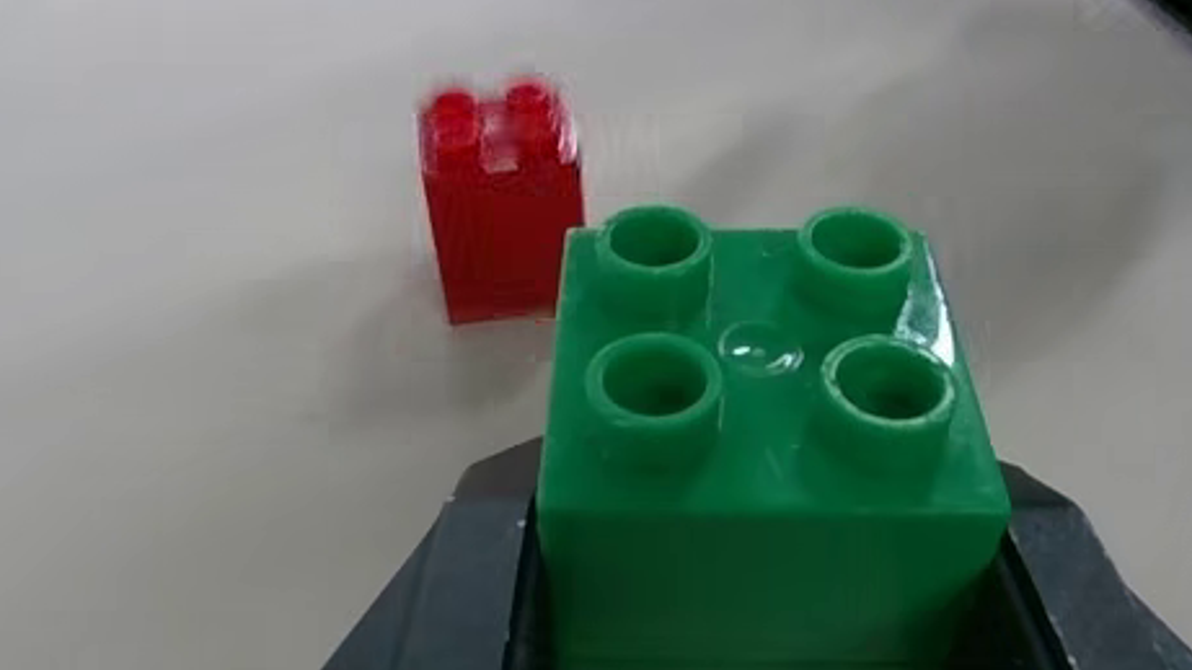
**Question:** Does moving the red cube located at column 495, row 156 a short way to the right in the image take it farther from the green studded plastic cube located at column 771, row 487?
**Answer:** no

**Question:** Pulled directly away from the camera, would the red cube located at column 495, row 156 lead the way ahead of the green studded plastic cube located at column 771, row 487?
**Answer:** yes

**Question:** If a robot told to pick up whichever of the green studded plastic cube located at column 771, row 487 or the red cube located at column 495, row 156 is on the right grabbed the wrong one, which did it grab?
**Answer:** the red cube

